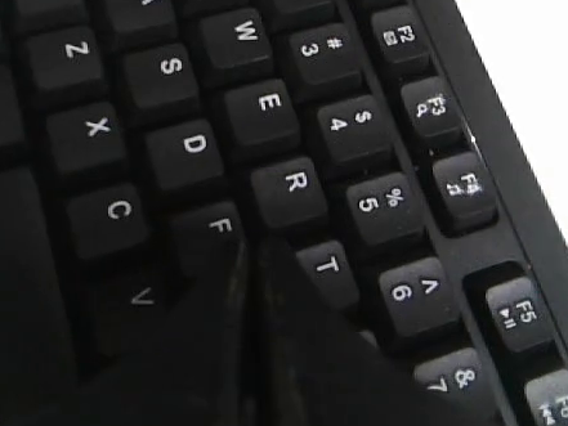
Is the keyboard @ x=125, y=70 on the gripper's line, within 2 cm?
No.
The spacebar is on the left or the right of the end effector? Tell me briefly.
It's left for the spacebar.
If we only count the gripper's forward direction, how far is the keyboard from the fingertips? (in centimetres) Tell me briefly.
About 3.6 cm.
